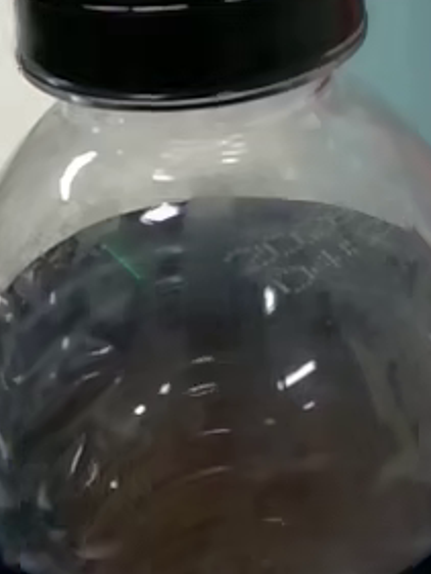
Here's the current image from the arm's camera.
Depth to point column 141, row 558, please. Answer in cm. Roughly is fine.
9 cm.
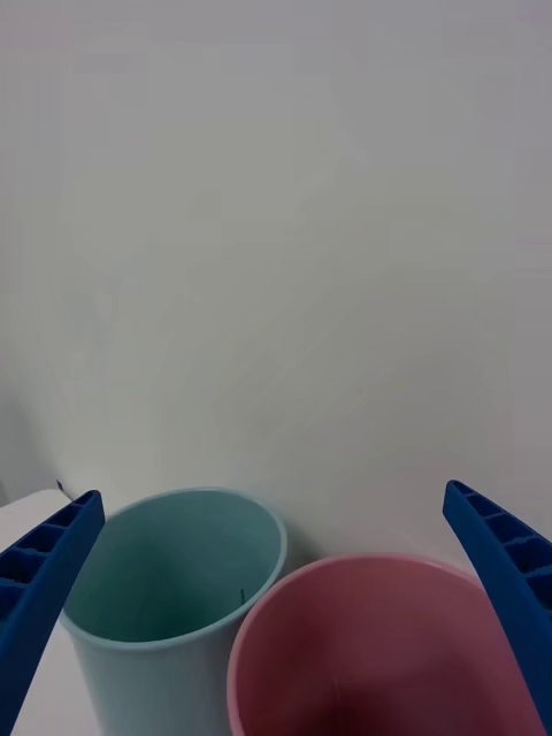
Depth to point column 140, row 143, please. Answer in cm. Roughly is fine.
39 cm.
